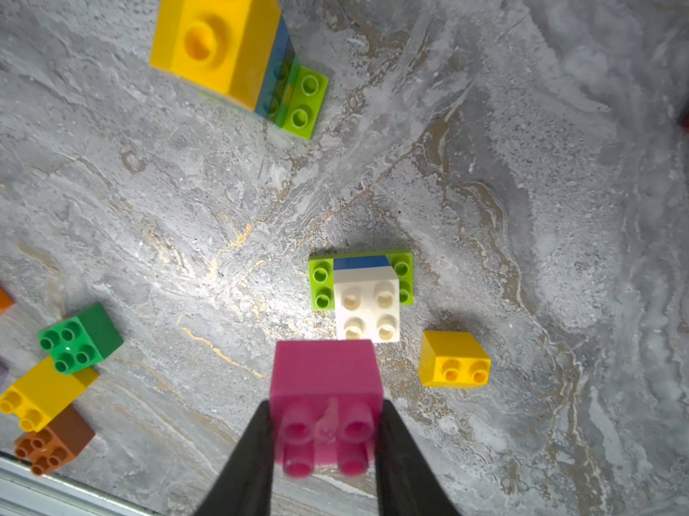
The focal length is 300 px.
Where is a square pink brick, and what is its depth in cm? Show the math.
Position in the image: (325, 382)
Edge pixels: (270, 409), (381, 408)
Apparent span = sqrt((381 - 270)^2 + (409 - 408)^2) = 111 px
True span: about 3.1 cm
Distance = focal length * true span / apparent span = 300 * 3.1 / 111 = 8.4 cm
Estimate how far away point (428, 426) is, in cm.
22.0
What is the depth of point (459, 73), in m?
0.163
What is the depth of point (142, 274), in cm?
19.6
